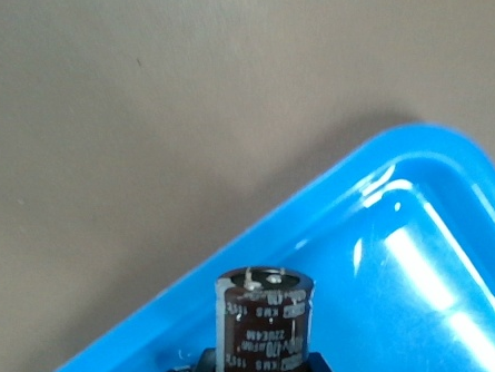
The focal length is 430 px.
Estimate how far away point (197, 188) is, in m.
0.209
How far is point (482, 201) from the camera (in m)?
0.176
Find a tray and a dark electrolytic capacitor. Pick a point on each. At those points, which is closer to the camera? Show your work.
Tray: pixel (466, 287), depth ≈ 21.1 cm
Dark electrolytic capacitor: pixel (264, 355), depth ≈ 12.4 cm
Depths: 12.4 < 21.1
Answer: dark electrolytic capacitor
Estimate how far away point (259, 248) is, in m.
0.180
